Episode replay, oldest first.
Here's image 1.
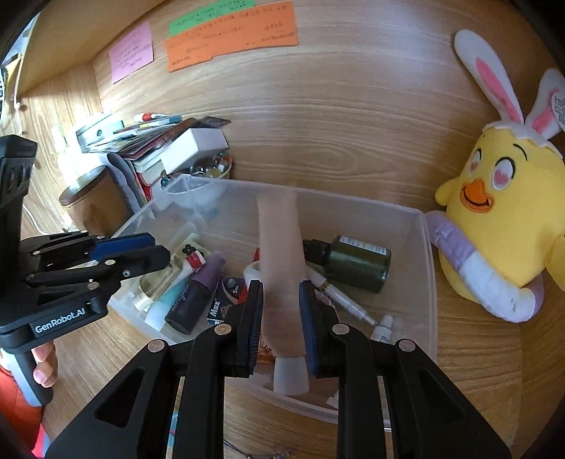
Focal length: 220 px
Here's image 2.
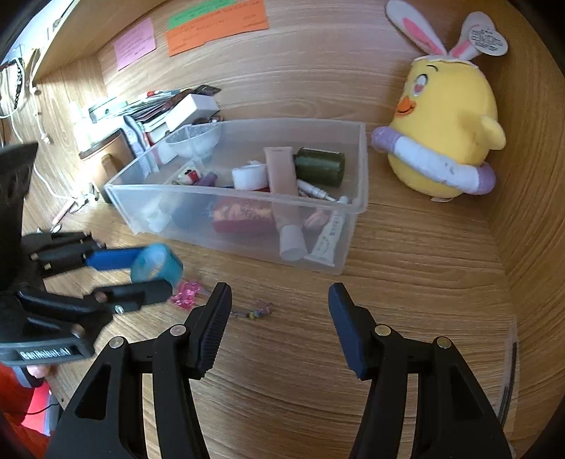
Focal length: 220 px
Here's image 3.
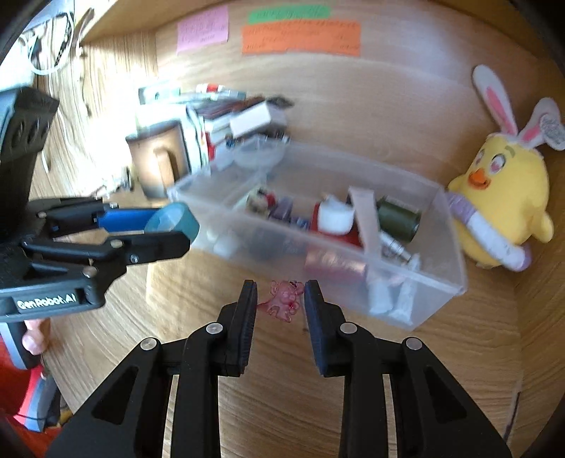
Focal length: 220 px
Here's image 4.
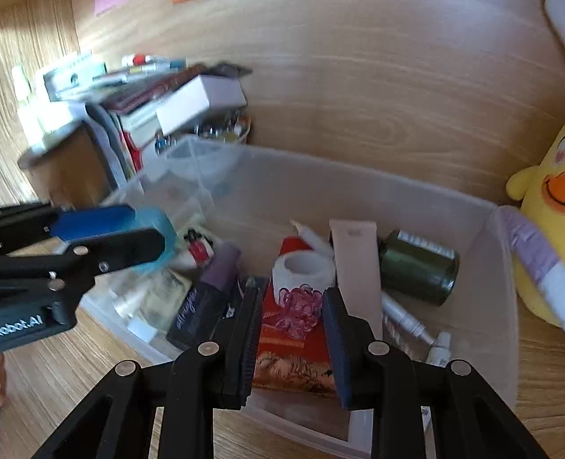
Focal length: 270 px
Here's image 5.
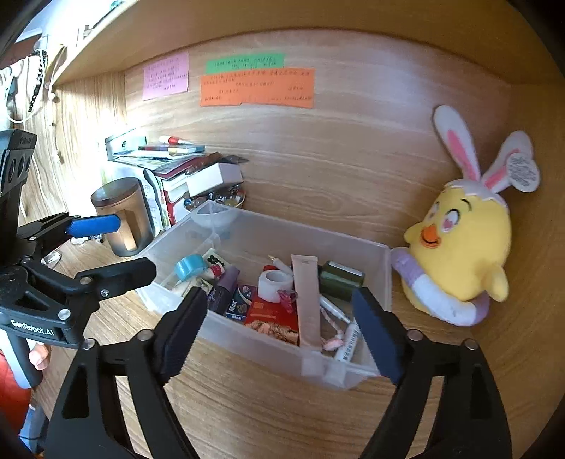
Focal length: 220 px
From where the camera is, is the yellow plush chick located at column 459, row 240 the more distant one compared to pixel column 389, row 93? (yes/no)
No
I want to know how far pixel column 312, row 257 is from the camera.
Looks like 271 millimetres.
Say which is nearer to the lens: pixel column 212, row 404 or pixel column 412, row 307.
The nearer one is pixel column 212, row 404.
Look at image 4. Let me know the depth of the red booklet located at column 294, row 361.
I'd say 131 millimetres.
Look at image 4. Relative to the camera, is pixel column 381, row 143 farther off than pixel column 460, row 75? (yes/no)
Yes
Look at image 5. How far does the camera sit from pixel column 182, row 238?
Maybe 268 millimetres.
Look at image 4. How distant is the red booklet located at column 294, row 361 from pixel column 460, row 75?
They're about 259 millimetres apart.
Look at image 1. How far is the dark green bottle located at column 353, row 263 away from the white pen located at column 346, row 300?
About 31 millimetres, straight-line.
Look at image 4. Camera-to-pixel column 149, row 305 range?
That's 157 millimetres.
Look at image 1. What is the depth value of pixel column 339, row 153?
It's about 256 millimetres away.
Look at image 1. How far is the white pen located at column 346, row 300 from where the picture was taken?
Approximately 166 millimetres.
